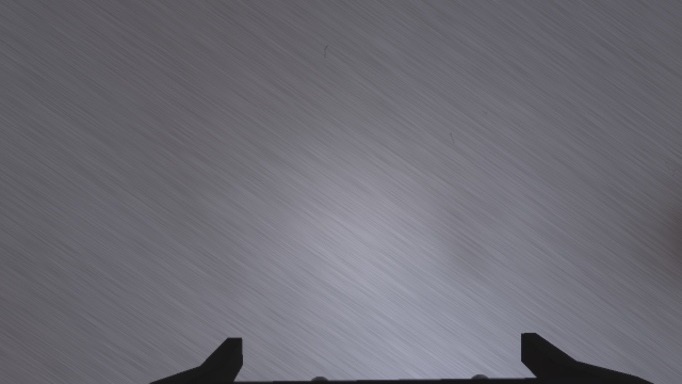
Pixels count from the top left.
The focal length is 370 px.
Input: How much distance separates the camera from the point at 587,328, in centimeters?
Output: 15.5 cm.
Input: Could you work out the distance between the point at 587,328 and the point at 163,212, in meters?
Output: 0.185 m.
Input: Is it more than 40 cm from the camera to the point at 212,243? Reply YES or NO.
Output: NO.
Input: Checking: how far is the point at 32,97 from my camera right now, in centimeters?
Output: 15.1 cm.
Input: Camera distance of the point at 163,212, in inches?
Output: 6.0 in.
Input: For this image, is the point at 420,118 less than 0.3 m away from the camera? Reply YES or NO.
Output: YES.
